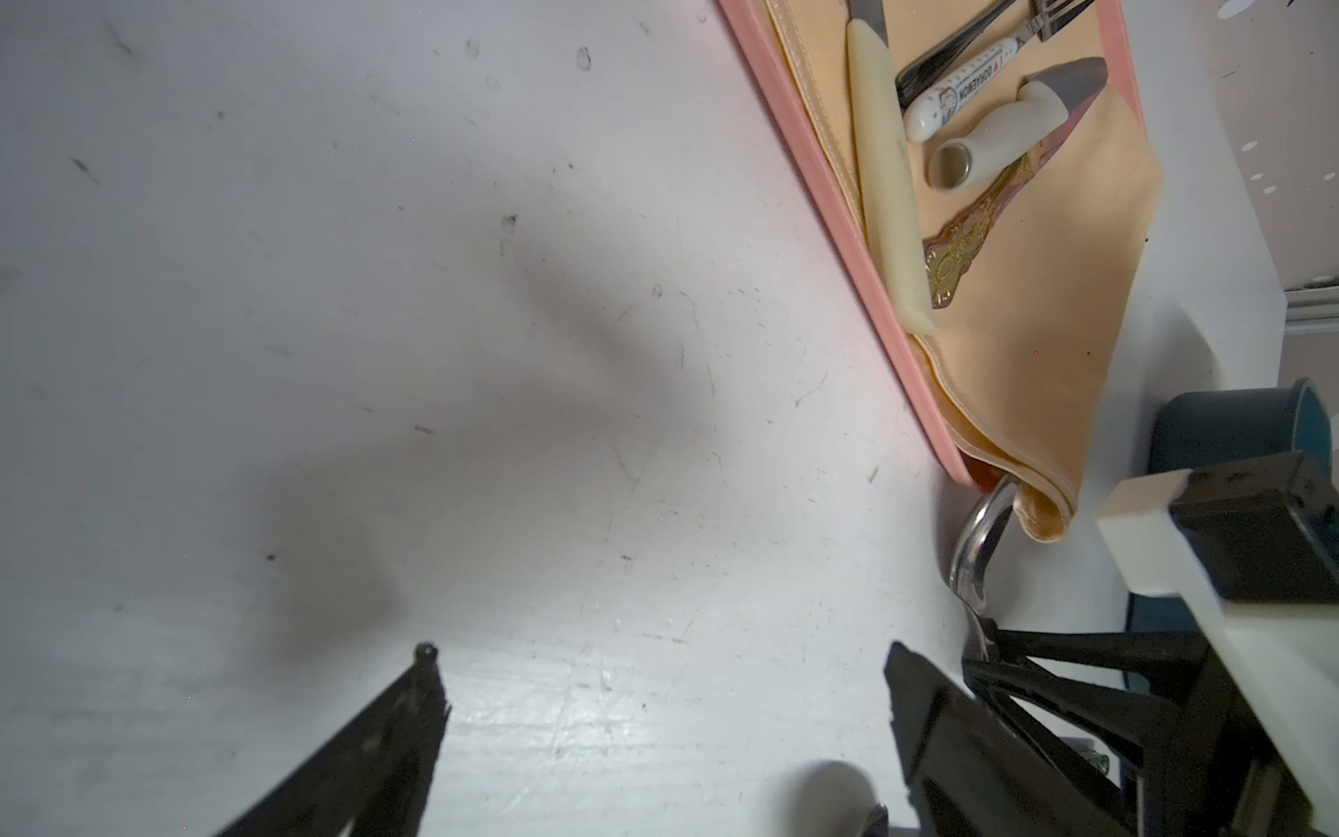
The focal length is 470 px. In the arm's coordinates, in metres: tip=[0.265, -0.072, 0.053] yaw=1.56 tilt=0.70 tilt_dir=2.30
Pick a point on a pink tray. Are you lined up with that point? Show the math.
Pink tray: at (825, 187)
Going straight down, the gripper lands at: (587, 601)
Offset right in the image ≈ 0.082 m
Offset up in the image ≈ 0.120 m
Image right, in the arm's axes = (cos(yaw), sin(yaw)) = (cos(1.56), sin(1.56)) = (0.011, 1.000)
Image up, in the arm's axes = (-sin(yaw), cos(yaw)) = (-1.000, 0.011)
Move = offset right · image right + offset up · image up = 0.082 · (0.011, 1.000) + 0.120 · (-1.000, 0.011) = (-0.119, 0.083) m
New position = tip + move = (0.265, -0.072) + (-0.119, 0.083) = (0.146, 0.011) m
Length of the move = √((-0.119)² + 0.083²) = 0.145 m
Lined up (within 0.02 m)? 0.145 ≥ 0.02, so no
